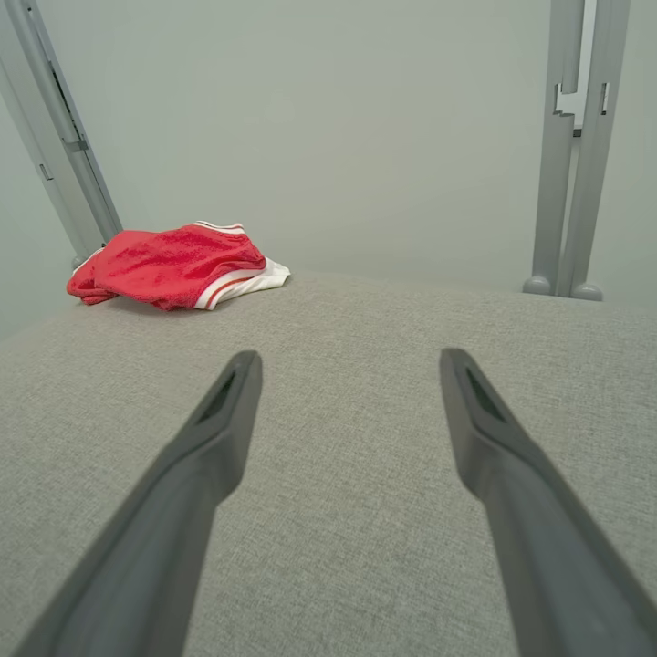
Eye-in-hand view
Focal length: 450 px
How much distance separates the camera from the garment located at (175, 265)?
49 cm

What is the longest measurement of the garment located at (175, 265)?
25 cm

